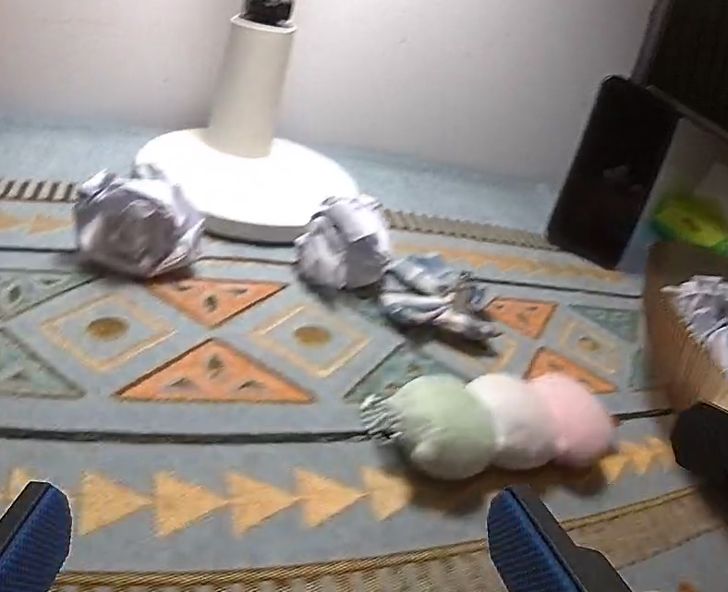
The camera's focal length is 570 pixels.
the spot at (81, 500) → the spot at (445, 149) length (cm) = 44
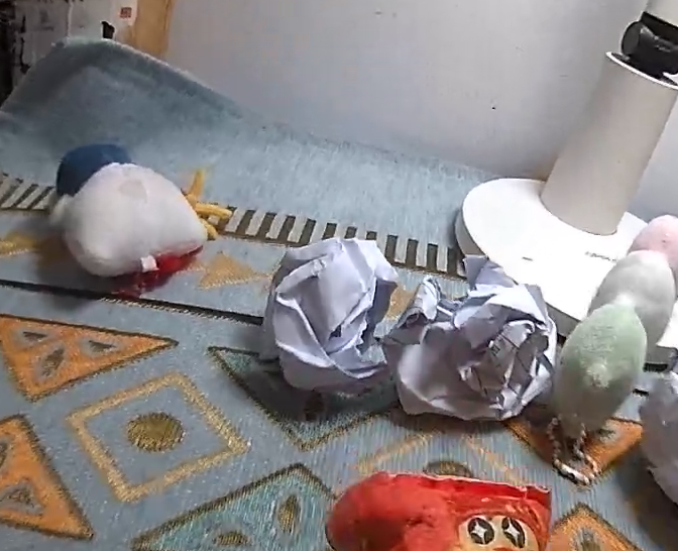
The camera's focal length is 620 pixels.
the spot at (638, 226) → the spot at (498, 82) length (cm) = 12
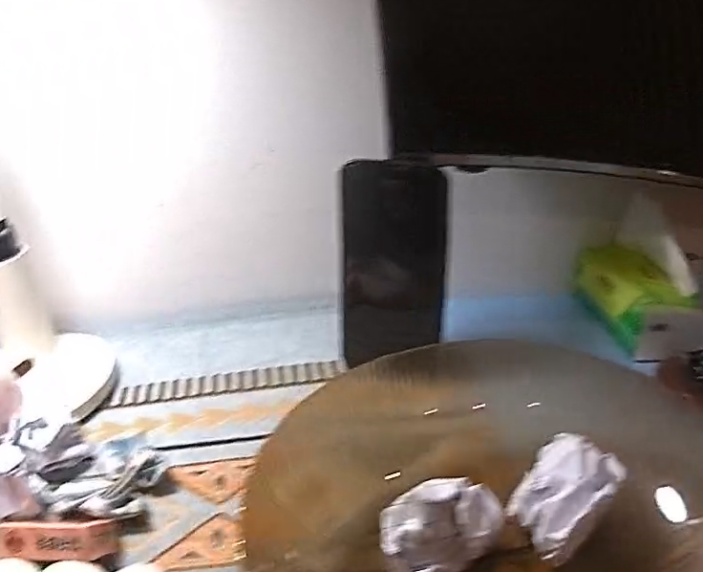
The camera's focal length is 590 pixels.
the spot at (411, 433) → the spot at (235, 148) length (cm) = 28
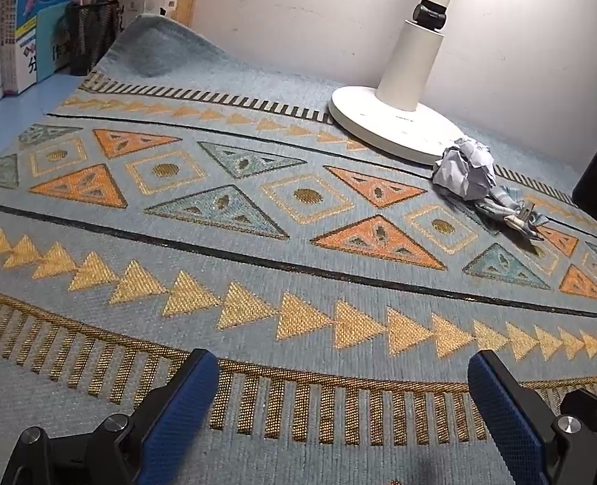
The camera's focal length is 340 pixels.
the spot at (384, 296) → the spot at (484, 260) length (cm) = 9
